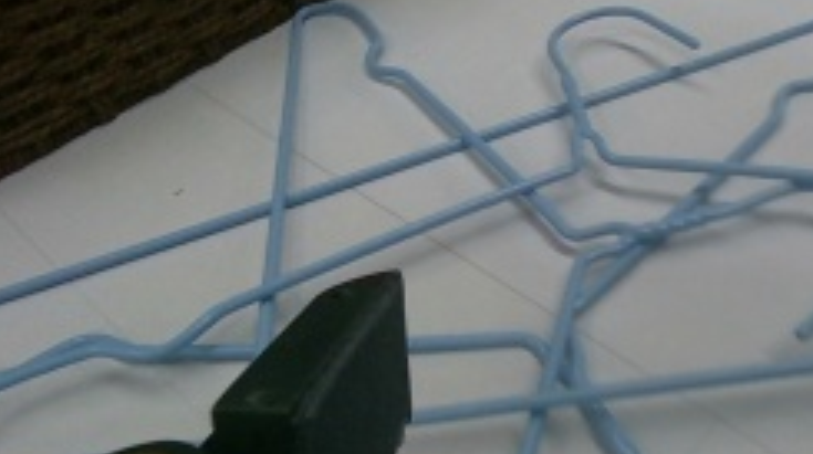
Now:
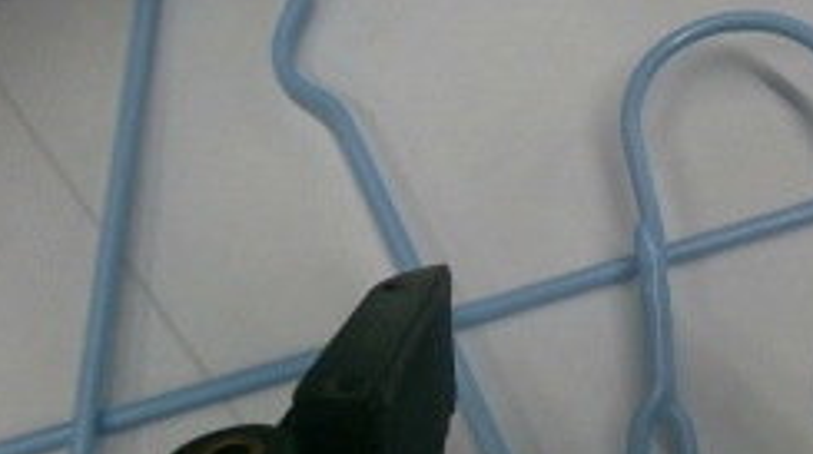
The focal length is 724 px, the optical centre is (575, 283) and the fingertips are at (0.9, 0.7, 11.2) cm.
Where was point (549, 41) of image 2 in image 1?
[506, 43]
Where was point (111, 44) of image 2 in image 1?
[276, 76]
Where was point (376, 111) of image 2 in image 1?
[421, 77]
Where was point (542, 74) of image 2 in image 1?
[505, 54]
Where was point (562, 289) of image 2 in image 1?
[527, 121]
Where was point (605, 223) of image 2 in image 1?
[546, 100]
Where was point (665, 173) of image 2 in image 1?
[573, 77]
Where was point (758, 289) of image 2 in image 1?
[628, 111]
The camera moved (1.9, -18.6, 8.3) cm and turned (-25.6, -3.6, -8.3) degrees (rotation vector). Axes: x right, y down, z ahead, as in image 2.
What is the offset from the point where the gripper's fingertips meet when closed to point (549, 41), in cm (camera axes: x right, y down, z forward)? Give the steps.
Match in image 1: (506, 43)
Lens distortion: small
Corrected for the turn = (506, 43) rotated by (25.6, 3.6, 8.3) degrees = (613, -419)
Parallax in y = -419 - 41 = -460 px
Pixels from centre = -419 - 283 = -702 px
Depth = (focal length * move down - pixels from centre * move ahead) / parallax = (724 * (-18.6) - (-702) * 8.3) / (-460) = (-13466.4 - (-5826.6)) / (-460) = -7639.8 / (-460) = 16.6 cm
Right of the camera = (x - centre x) * depth / focal length = (549 - 575) * 16.6 / 724 = -0.6 cm
Down from the camera = (y - centre y) * depth / focal length = (41 - 283) * 16.6 / 724 = -5.5 cm
Offset = (right, down, depth) - fingertips = (-0.6, -5.5, 16.6) - (0.9, 0.7, 11.2) = (-1.5, -6.2, 5.4) cm
If I closed now, would that point be between the fingertips? no
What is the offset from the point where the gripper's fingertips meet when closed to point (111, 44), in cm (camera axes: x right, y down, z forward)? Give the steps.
Match in image 1: (276, 76)
Lens distortion: small
Corrected for the turn = (276, 76) rotated by (25.6, 3.6, 8.3) degrees = (318, -401)
Parallax in y = -401 - 44 = -445 px
Pixels from centre = -401 - 283 = -684 px
Depth = (focal length * move down - pixels from centre * move ahead) / parallax = (724 * (-18.6) - (-684) * 8.3) / (-445) = (-13466.4 - (-5677.2)) / (-445) = -7789.2 / (-445) = 17.5 cm
Right of the camera = (x - centre x) * depth / focal length = (111 - 575) * 17.5 / 724 = -11.2 cm
Down from the camera = (y - centre y) * depth / focal length = (44 - 283) * 17.5 / 724 = -5.8 cm
Offset = (right, down, depth) - fingertips = (-11.2, -5.8, 17.5) - (0.9, 0.7, 11.2) = (-12.1, -6.5, 6.3) cm
If I closed now, would that point be between the fingertips? no
